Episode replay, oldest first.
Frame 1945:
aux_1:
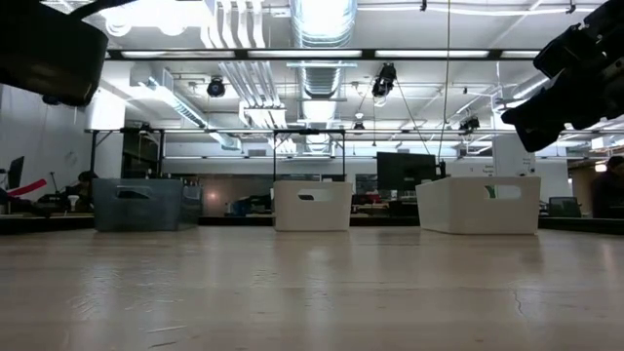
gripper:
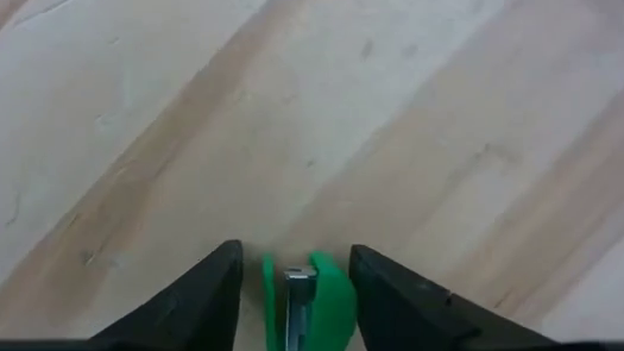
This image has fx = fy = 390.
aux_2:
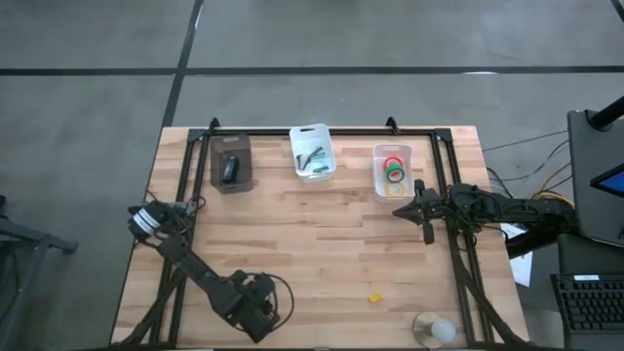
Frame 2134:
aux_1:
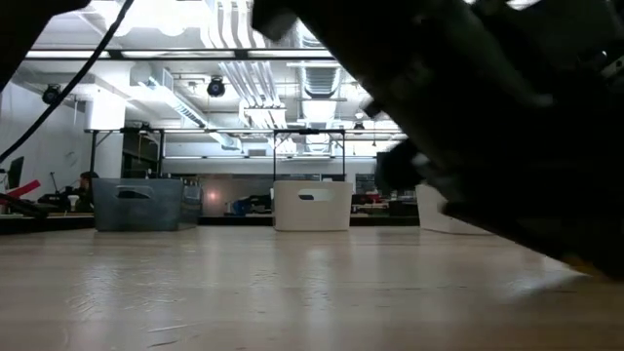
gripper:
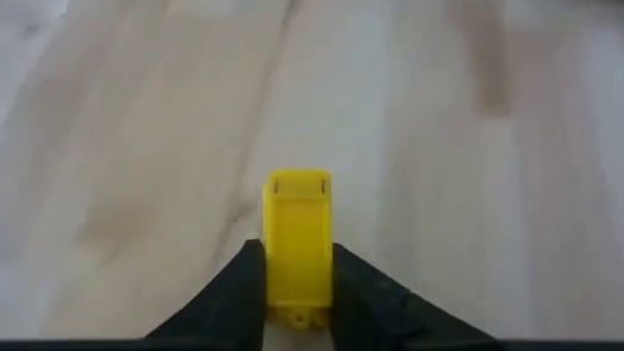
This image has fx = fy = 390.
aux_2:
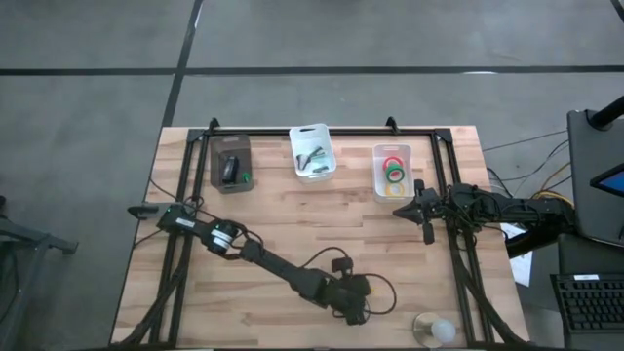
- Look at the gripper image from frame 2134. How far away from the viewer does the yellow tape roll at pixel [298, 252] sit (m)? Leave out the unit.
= 0.096
